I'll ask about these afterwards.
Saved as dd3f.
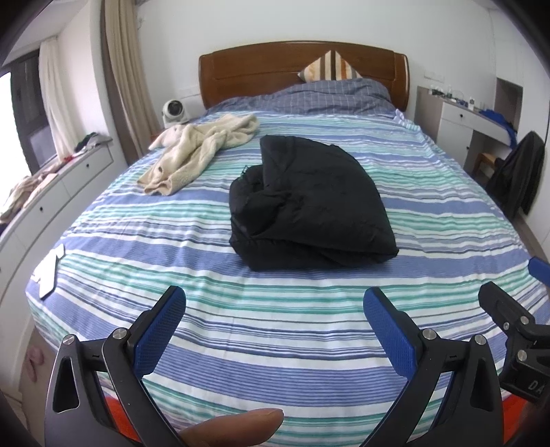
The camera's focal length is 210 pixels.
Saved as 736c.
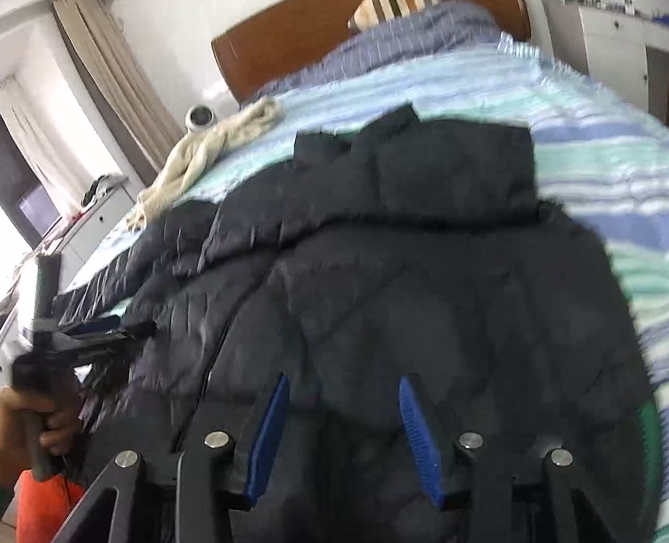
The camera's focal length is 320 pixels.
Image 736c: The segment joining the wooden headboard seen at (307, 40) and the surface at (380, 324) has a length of one hundred seventy-eight centimetres.
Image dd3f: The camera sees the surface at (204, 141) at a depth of seventy-four centimetres.
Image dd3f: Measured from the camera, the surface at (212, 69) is one hundred thirty-five centimetres away.
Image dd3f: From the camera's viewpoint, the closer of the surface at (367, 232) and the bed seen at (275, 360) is the bed seen at (275, 360).
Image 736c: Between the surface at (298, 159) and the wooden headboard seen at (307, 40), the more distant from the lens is the wooden headboard seen at (307, 40).
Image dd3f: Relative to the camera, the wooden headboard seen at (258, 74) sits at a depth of one hundred thirty-four centimetres.
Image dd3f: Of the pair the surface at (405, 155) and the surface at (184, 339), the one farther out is the surface at (405, 155).
